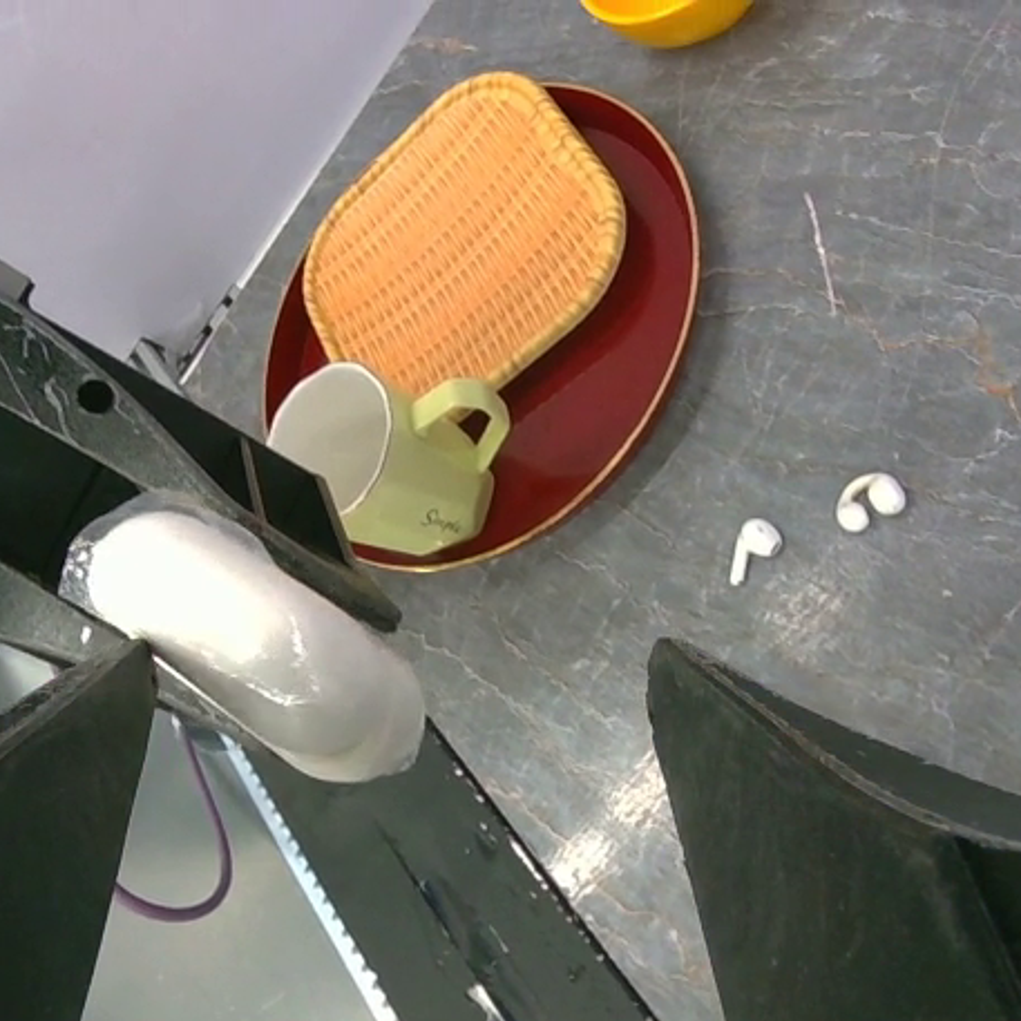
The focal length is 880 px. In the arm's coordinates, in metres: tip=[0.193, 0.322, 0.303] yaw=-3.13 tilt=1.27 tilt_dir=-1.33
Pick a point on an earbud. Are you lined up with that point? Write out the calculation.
Earbud: pixel (885, 492)
Where the gripper would land if it went straight down: (400, 659)
Gap right in the picture ≈ 0.050 m
Gap up in the picture ≈ 0.105 m
Picture right, in the arm's axes = (cos(yaw), sin(yaw)) = (cos(-3.13), sin(-3.13)) = (-1.000, -0.012)
Picture up, in the arm's axes = (-sin(yaw), cos(yaw)) = (0.012, -1.000)
Move = gap right × picture right + gap up × picture up = 0.050 × (-1.000, -0.012) + 0.105 × (0.012, -1.000) = (-0.049, -0.106) m
New position = tip + move = (0.193, 0.322) + (-0.049, -0.106) = (0.144, 0.216) m
Distance to move = √((-0.049)² + (-0.106)²) = 0.117 m
Lined up (within 0.02 m)? 0.117 ≥ 0.02, so no
